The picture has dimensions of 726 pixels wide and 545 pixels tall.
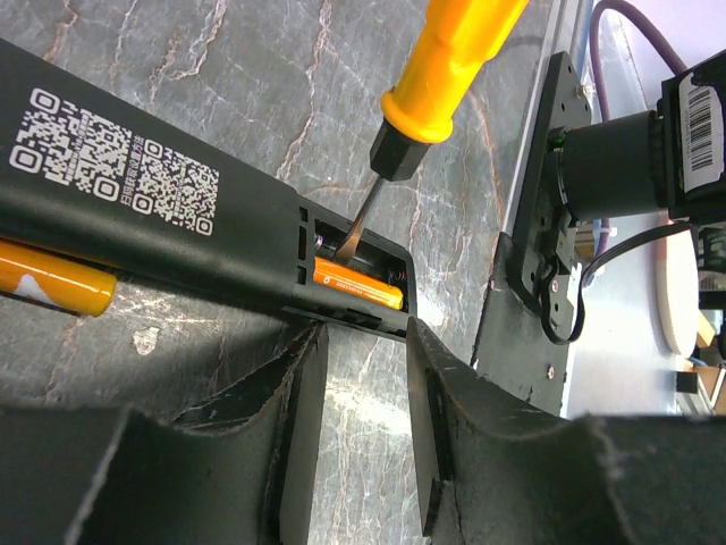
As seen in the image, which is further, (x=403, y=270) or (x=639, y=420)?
(x=403, y=270)

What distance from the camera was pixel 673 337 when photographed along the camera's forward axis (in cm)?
56.2

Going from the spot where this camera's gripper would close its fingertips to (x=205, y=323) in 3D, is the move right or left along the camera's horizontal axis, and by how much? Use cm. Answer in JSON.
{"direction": "left", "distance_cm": 4.3}

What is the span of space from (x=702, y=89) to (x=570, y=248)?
0.110m

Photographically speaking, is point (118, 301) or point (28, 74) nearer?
point (28, 74)

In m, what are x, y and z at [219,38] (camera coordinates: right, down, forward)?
(-0.045, -0.070, 0.132)

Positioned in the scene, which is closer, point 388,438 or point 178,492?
point 178,492

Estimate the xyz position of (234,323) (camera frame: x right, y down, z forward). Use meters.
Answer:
(-0.040, 0.015, 0.130)

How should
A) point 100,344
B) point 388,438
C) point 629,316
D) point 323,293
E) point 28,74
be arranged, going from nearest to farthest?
point 28,74
point 100,344
point 323,293
point 388,438
point 629,316

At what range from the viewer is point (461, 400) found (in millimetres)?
81

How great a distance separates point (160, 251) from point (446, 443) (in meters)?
0.072

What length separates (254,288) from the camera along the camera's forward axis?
0.379 ft

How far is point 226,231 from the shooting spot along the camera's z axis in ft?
0.362

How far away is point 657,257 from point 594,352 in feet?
0.864

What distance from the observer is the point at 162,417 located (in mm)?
114

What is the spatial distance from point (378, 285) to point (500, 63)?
0.642 ft

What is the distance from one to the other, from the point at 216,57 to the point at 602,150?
23.1 cm

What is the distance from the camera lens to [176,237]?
10.0 centimetres

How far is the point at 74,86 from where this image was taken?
0.090 metres

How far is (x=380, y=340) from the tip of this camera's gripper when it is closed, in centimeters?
2.9

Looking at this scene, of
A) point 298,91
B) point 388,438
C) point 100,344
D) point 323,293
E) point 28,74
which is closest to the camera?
point 28,74

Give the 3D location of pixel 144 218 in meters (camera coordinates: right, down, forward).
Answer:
(-0.049, -0.012, 0.096)

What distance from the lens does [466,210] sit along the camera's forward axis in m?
0.231

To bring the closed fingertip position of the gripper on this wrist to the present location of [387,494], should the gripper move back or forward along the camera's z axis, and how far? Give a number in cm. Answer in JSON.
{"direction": "forward", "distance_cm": 2.6}

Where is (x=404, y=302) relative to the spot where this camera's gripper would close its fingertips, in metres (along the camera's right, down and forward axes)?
(0.015, -0.009, 0.015)

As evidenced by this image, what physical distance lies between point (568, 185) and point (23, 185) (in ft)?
0.913

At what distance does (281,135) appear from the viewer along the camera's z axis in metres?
0.147
